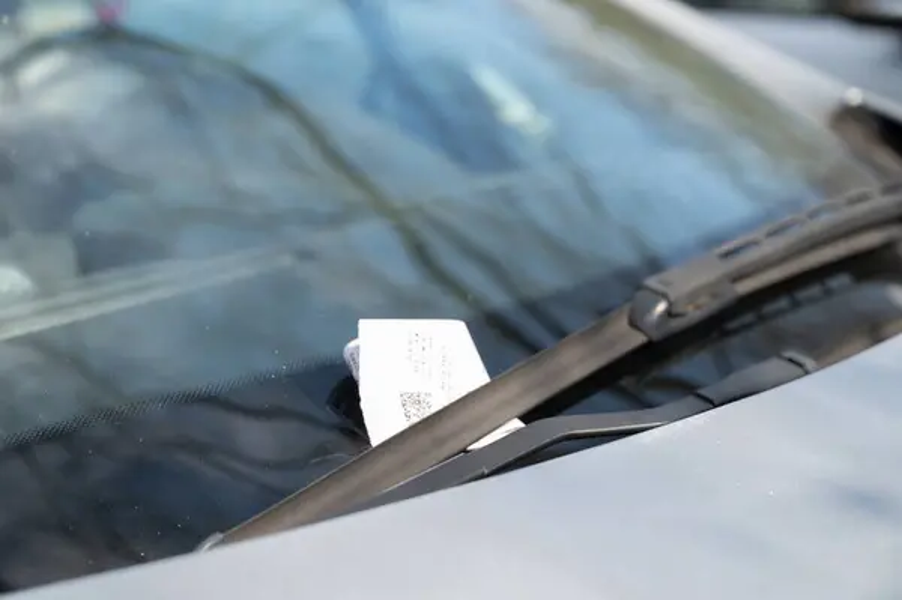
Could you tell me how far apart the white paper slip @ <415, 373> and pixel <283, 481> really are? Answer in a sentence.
As the crow flies, the white paper slip @ <415, 373> to pixel <283, 481> is 11.6 centimeters.

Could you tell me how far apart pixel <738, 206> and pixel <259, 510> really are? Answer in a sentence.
As the crow flies, pixel <738, 206> to pixel <259, 510> is 48.9 centimeters.

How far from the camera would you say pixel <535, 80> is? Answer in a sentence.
Pixel <535, 80> appears at a camera distance of 136.3 centimeters.

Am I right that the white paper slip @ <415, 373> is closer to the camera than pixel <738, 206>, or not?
Yes

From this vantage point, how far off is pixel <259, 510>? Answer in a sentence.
The estimated depth of pixel <259, 510> from the camera is 97.2 centimeters.

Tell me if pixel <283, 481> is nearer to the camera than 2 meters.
Yes

